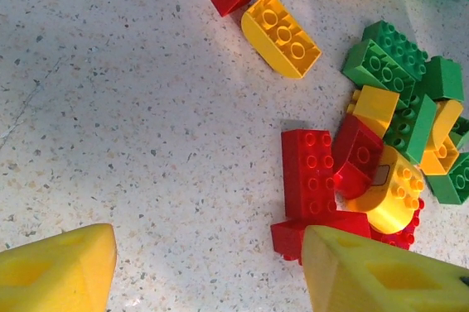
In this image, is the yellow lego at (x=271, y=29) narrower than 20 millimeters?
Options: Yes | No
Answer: No
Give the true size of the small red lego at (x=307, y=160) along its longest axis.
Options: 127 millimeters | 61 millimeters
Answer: 61 millimeters
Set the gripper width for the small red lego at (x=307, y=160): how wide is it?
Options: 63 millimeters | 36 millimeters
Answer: 36 millimeters
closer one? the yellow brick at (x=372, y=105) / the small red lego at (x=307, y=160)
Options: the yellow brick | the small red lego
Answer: the small red lego
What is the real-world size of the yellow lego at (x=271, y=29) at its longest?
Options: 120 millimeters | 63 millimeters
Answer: 63 millimeters
